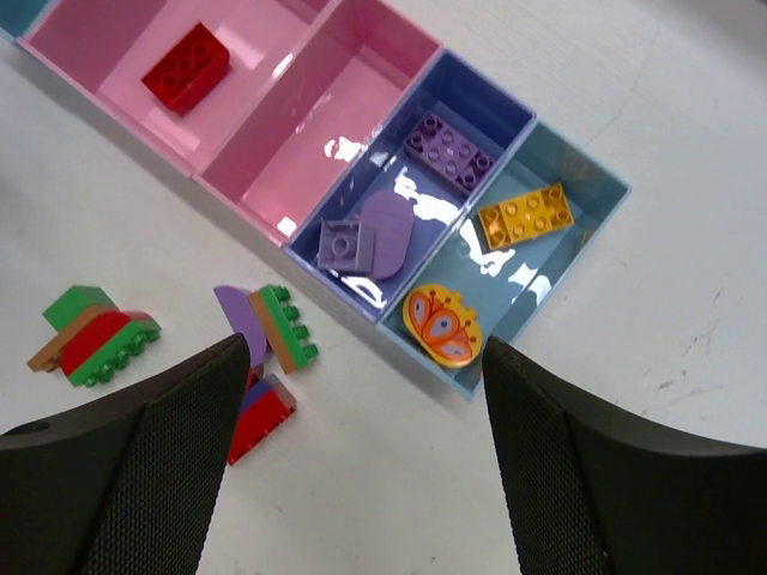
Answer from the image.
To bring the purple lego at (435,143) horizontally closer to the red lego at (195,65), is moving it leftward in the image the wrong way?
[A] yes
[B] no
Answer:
[B] no
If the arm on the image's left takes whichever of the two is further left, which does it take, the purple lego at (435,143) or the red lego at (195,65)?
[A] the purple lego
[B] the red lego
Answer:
[B] the red lego
